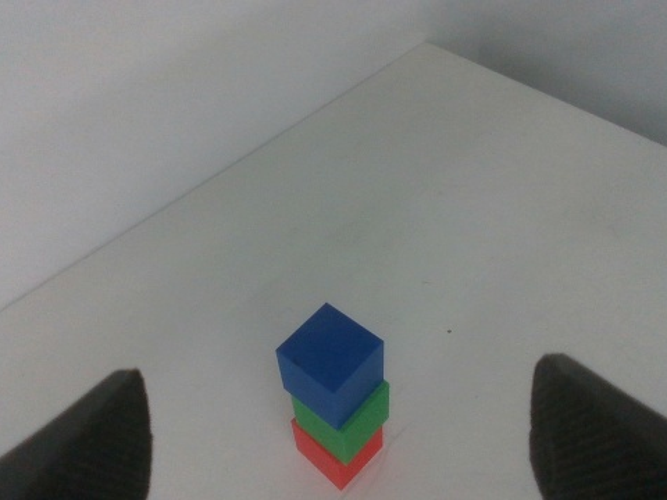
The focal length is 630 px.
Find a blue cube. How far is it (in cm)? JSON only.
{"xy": [330, 354], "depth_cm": 38.1}
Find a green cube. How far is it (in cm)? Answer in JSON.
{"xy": [345, 439], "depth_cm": 41.6}
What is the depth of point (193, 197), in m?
0.756
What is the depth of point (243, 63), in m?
0.680
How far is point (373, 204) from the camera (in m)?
0.714
